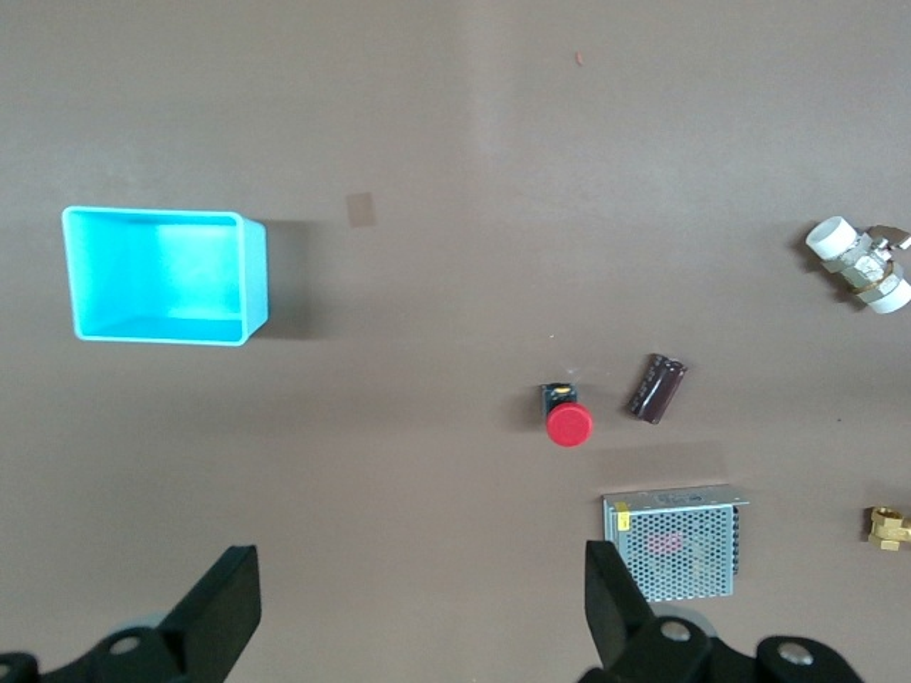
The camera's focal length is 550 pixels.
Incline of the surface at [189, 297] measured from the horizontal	3°
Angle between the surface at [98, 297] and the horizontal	85°
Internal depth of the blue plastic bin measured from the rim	7 cm
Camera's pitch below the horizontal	79°
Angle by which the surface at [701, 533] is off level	2°
